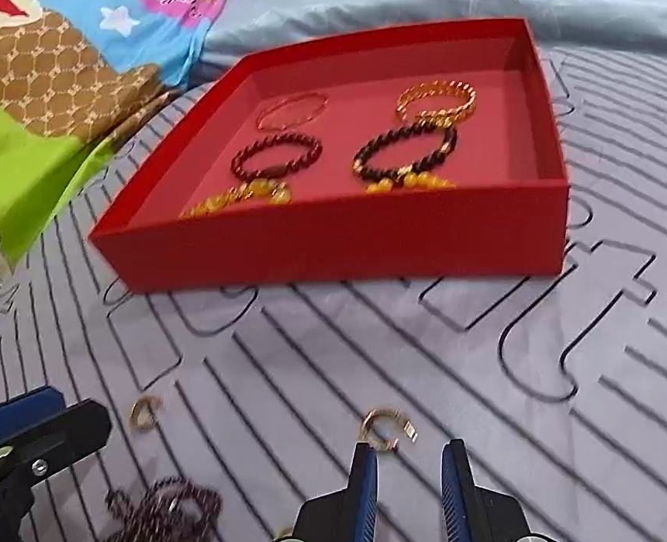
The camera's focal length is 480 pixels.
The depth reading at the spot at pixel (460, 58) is 36 cm.
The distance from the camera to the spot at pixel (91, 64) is 52 cm.
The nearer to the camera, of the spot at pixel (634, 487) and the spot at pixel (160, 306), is the spot at pixel (634, 487).
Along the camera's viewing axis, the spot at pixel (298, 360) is 21 cm out.
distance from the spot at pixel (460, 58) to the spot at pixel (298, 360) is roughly 28 cm
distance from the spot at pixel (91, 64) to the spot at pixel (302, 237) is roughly 51 cm
